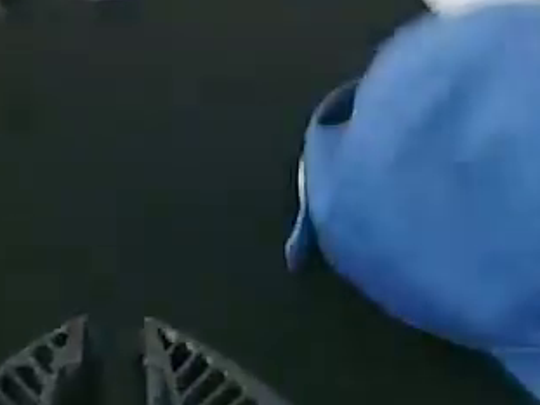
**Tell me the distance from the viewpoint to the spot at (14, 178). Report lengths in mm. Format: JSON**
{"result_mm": 367}

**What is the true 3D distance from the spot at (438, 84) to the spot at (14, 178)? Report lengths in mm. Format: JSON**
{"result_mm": 196}

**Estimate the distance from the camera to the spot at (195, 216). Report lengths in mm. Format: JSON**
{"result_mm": 376}

